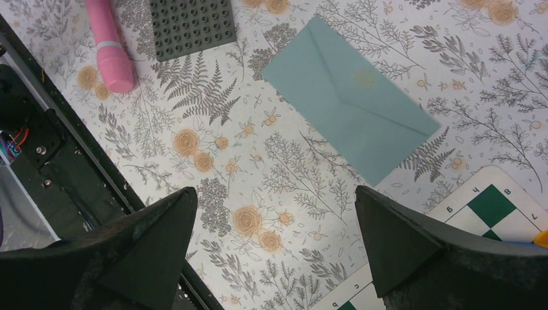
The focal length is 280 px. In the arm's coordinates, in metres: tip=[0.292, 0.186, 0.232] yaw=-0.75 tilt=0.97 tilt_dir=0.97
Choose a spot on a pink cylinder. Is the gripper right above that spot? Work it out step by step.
Pink cylinder: at (113, 61)
Going straight down, the gripper lands at: (313, 185)
Offset right in the picture: about -0.283 m
Offset up in the picture: about 0.182 m
Picture right, in the arm's axes = (cos(yaw), sin(yaw)) = (cos(-0.75), sin(-0.75)) = (0.732, -0.682)
Picture up, in the arm's axes = (-sin(yaw), cos(yaw)) = (0.682, 0.732)
Move = offset right * picture right + offset up * picture up = -0.283 * (0.732, -0.682) + 0.182 * (0.682, 0.732) = (-0.083, 0.326) m
Goal = tip + move = (0.292, 0.186) + (-0.083, 0.326) = (0.209, 0.512) m
Length of the move = sqrt((-0.083)^2 + 0.326^2) = 0.336 m
Lined up (within 0.02 m)? 0.336 >= 0.02, so no
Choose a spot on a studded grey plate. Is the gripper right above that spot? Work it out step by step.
Studded grey plate: at (192, 22)
Going straight down, the gripper lands at: (313, 185)
Offset right in the picture: about -0.173 m
Offset up in the picture: about 0.241 m
Picture right, in the arm's axes = (cos(yaw), sin(yaw)) = (cos(-0.75), sin(-0.75)) = (0.732, -0.682)
Picture up, in the arm's axes = (-sin(yaw), cos(yaw)) = (0.682, 0.732)
Move = offset right * picture right + offset up * picture up = -0.173 * (0.732, -0.682) + 0.241 * (0.682, 0.732) = (0.038, 0.294) m
Goal = tip + move = (0.292, 0.186) + (0.038, 0.294) = (0.330, 0.480) m
Length of the move = sqrt(0.038^2 + 0.294^2) = 0.296 m
Lined up (within 0.02 m)? 0.296 >= 0.02, so no
